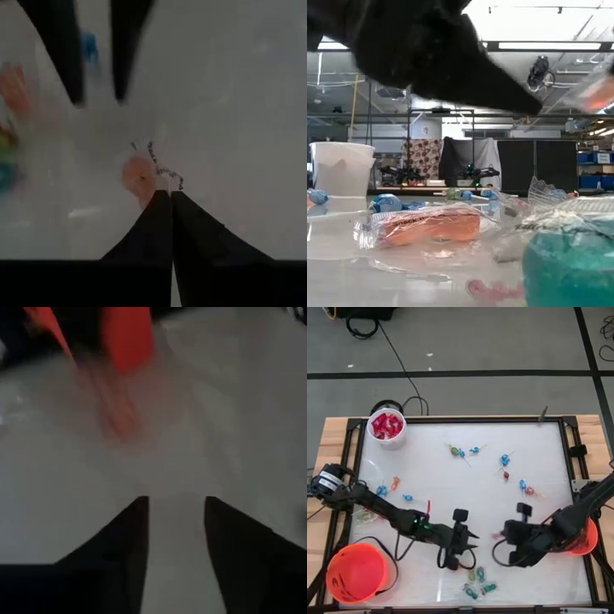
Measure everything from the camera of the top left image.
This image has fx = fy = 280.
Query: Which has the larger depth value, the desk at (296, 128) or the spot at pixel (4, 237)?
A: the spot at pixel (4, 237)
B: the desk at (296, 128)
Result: B
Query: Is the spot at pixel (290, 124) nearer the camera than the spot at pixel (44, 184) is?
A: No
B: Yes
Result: A
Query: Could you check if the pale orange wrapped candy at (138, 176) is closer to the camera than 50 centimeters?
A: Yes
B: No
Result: A
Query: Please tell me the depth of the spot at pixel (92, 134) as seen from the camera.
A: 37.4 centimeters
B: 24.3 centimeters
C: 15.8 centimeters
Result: B
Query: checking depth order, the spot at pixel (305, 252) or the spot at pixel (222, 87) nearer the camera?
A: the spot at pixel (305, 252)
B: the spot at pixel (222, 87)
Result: A
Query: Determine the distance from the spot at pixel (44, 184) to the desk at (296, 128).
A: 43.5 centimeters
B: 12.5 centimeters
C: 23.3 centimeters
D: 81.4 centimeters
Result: C
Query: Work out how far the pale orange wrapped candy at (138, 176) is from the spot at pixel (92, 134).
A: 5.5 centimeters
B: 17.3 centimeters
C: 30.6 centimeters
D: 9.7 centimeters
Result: A
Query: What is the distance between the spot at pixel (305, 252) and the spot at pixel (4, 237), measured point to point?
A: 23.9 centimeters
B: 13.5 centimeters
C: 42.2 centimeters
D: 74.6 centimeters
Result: A
